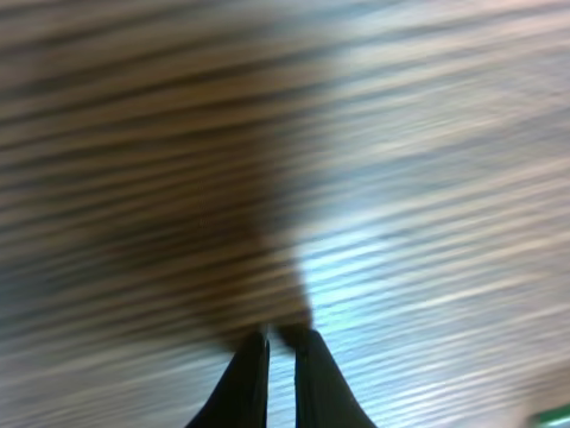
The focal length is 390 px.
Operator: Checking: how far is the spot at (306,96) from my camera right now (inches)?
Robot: 2.9 in.
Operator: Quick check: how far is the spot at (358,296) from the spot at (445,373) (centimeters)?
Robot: 4.1 cm.
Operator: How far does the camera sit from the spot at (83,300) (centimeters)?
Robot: 8.4 cm.
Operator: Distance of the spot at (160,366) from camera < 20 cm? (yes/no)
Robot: Yes.
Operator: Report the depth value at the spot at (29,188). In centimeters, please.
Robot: 7.3 cm.
